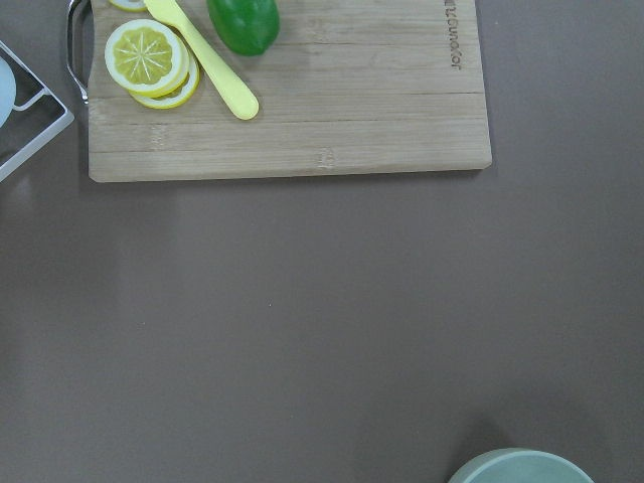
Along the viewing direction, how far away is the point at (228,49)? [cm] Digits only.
38.4
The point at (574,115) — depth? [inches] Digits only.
16.9
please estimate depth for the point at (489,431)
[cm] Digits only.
38.8
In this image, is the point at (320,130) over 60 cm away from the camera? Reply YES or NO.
NO.
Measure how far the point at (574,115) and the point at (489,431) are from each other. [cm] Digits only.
29.1
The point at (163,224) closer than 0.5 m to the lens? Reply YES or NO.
YES.
